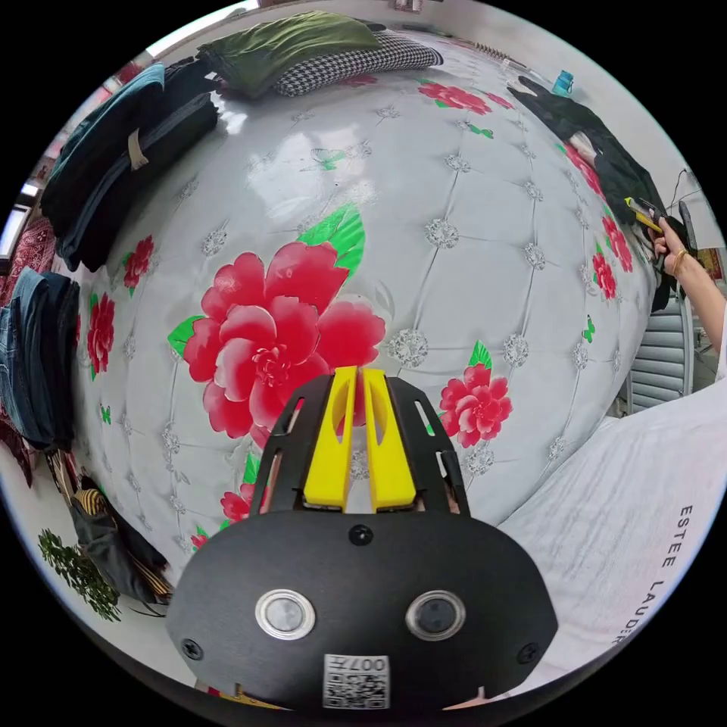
Find the distance between the point at (246, 229) and the camera.
A) 24 cm B) 53 cm
A)
Measure the straight-line distance from the point at (267, 410) to the point at (475, 241).
A) 18 cm B) 38 cm C) 8 cm D) 81 cm
B)
Tell me the distance from the viewpoint to the point at (257, 211).
A) 24 cm B) 11 cm
A)
Measure how far the point at (323, 347) and the point at (257, 211) are from each other.
A) 23 cm B) 14 cm
A)
